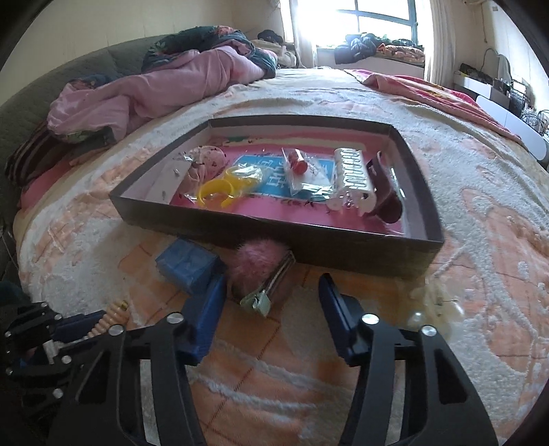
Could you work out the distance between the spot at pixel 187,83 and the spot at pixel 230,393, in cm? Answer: ~86.5cm.
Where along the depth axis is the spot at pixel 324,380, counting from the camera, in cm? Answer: ~8.2cm.
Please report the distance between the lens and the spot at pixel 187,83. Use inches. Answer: ~24.0in.
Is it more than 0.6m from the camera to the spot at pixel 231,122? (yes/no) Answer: No.
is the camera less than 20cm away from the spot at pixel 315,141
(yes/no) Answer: No.
